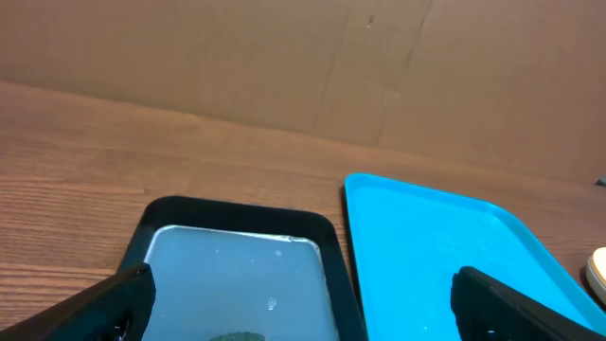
Along the camera's viewing axis, the spot at pixel (x=14, y=224) is 28.1 centimetres out.
The distance from the camera to the spot at pixel (x=486, y=173) comes out to 70.2 centimetres.
The camera is separated from the spot at pixel (x=178, y=38) by 51.6 centimetres.
The range from the camera to the spot at pixel (x=259, y=108) is 60.0 centimetres.
The distance of the spot at pixel (x=178, y=38) from the spot at pixel (x=14, y=224) is about 36.5 centimetres.
Measured from the camera, the spot at pixel (x=98, y=27) is 49.1 centimetres away.
The distance from the camera to the spot at pixel (x=521, y=14) comes out to 57.3 centimetres.
